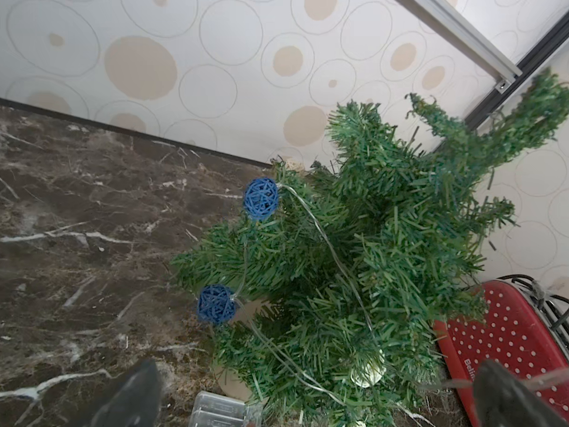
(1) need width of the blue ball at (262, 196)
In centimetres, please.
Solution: 2.4 centimetres
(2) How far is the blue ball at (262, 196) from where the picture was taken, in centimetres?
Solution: 21.6 centimetres
